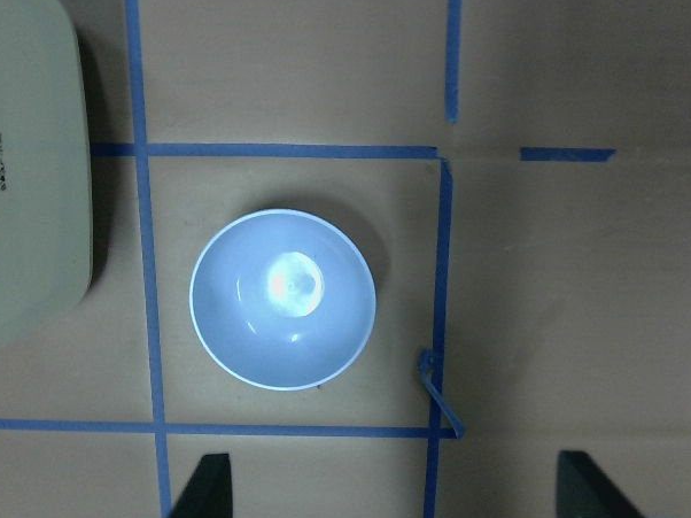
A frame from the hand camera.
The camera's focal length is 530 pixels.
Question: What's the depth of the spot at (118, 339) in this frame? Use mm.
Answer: 429 mm

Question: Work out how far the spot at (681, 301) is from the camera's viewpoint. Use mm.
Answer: 410 mm

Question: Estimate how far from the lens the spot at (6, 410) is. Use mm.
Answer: 444 mm

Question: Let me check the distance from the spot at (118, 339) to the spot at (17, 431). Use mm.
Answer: 124 mm

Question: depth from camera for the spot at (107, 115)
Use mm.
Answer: 389 mm

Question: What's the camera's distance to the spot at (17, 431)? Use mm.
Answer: 448 mm

